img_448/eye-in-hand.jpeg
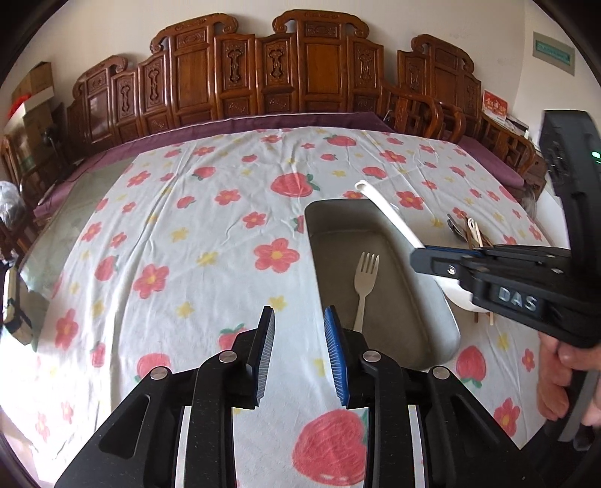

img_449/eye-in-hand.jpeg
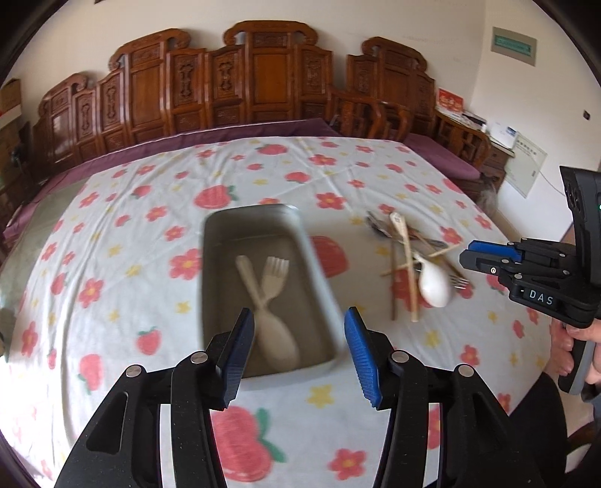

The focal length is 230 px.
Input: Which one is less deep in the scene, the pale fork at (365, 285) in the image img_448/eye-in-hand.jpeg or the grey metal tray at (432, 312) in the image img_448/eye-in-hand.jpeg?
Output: the grey metal tray
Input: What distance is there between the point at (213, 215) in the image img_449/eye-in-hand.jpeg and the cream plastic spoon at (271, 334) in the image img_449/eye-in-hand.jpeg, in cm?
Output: 16 cm
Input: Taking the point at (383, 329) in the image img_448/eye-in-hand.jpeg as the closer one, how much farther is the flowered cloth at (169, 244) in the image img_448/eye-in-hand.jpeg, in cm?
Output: 7 cm
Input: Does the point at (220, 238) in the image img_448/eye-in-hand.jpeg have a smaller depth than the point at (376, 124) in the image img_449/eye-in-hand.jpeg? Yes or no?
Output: yes
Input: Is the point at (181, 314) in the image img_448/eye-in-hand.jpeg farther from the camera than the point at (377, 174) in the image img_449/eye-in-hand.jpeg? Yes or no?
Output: no
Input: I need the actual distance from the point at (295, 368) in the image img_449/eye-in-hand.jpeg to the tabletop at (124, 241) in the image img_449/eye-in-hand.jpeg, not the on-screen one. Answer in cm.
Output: 34 cm
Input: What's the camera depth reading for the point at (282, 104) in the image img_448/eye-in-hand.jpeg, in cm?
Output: 104 cm
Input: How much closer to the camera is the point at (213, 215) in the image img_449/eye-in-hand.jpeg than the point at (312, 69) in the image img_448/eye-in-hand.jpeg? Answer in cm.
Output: 65 cm
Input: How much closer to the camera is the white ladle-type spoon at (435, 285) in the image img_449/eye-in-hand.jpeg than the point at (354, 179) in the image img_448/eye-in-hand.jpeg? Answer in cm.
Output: 14 cm
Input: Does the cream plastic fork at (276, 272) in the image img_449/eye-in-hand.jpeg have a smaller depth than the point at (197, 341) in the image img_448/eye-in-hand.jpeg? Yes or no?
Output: no
